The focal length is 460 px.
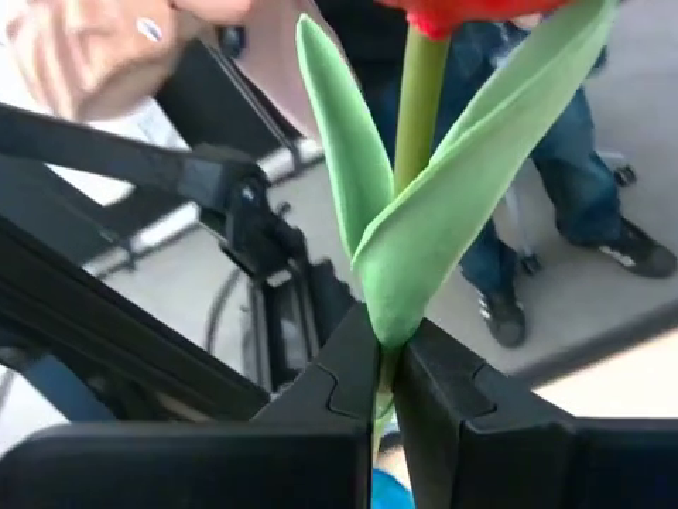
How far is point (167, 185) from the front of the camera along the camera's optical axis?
0.444 m

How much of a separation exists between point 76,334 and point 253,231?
298 millimetres

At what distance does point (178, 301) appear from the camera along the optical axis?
2200mm

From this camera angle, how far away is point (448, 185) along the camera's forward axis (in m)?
0.082

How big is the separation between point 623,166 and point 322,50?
1650 millimetres

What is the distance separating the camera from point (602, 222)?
1199mm

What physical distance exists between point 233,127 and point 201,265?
2.245 feet

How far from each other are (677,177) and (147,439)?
170.3 cm

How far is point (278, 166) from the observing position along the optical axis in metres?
2.440

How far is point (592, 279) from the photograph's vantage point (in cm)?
128.4

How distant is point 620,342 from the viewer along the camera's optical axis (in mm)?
327

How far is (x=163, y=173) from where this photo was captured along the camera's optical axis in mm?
439

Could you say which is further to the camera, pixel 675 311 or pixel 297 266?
pixel 297 266

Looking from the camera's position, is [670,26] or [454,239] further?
[670,26]

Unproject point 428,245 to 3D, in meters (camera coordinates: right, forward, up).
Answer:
(0.017, 0.086, 0.002)

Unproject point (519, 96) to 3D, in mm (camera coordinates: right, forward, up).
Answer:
(31, 77, 27)

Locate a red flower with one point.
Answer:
(465, 12)

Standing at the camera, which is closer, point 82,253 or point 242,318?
point 242,318
